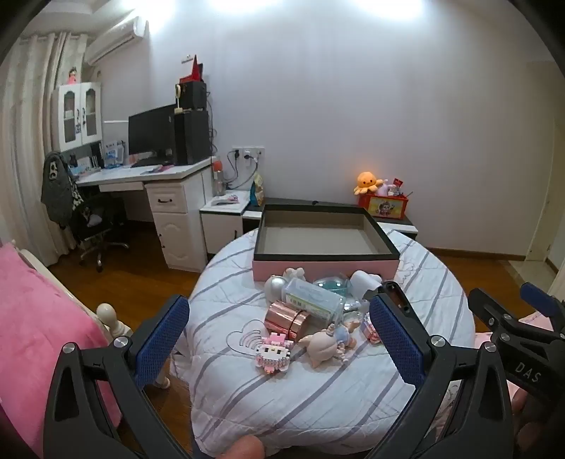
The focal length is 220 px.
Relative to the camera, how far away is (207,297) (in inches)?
13.74

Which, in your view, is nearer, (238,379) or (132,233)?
(238,379)

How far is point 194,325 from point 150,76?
2.083 meters

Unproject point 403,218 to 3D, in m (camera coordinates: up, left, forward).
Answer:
(0.099, -0.903, 1.369)

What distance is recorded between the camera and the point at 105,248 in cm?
164.1

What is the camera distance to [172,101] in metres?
1.416

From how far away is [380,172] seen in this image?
1454mm

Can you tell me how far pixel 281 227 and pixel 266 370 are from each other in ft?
1.299

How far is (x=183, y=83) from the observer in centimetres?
109.2

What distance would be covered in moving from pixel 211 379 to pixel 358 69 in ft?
5.708

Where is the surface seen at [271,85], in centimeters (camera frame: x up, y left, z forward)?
(103.5, 4.1, 129.1)

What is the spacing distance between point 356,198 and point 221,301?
1470 mm

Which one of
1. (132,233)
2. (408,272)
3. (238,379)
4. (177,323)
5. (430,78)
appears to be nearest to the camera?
(177,323)

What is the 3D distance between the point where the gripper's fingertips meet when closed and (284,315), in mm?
166

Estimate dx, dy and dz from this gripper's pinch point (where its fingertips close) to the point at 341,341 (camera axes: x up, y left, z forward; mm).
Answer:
(-113, -87, 127)

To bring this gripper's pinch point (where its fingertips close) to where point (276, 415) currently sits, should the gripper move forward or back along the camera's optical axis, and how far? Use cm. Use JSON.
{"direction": "forward", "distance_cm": 5.3}

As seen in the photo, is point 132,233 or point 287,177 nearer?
point 287,177

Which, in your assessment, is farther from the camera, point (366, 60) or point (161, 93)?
point (161, 93)

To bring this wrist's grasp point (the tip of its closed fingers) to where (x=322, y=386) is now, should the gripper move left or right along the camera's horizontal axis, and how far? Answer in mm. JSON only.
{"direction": "right", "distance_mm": 56}

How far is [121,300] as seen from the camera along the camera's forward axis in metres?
1.153

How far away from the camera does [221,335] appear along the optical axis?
28.3 centimetres

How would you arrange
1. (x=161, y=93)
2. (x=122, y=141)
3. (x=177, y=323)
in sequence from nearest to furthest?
(x=177, y=323) < (x=161, y=93) < (x=122, y=141)

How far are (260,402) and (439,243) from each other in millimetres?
2074

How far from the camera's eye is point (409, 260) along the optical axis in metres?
0.444

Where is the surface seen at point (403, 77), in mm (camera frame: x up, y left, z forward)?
(1126, -914, 1078)

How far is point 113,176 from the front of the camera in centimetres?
125.6

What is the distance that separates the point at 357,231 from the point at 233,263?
0.338 m
